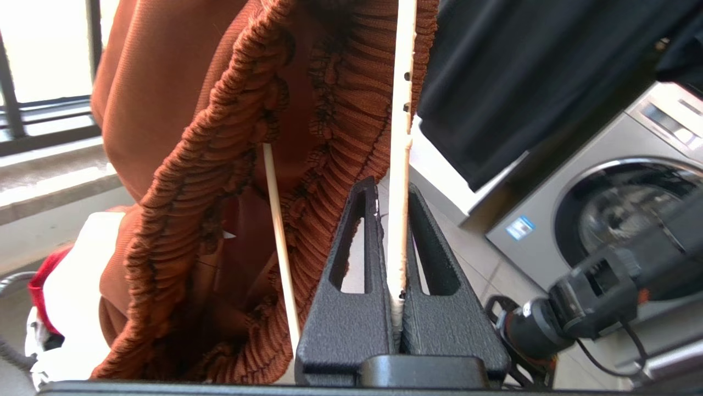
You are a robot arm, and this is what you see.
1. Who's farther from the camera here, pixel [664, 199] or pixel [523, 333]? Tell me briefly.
Pixel [664, 199].
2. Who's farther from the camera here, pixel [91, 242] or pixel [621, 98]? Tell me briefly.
Pixel [621, 98].
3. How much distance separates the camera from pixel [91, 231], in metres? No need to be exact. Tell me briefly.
0.52 m.
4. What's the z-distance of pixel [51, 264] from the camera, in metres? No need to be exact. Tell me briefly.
Roughly 0.51 m from the viewpoint.
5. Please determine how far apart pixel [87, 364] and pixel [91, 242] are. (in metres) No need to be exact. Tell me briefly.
Close to 0.16 m.
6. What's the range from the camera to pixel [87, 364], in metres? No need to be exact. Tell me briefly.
I'd say 0.45 m.
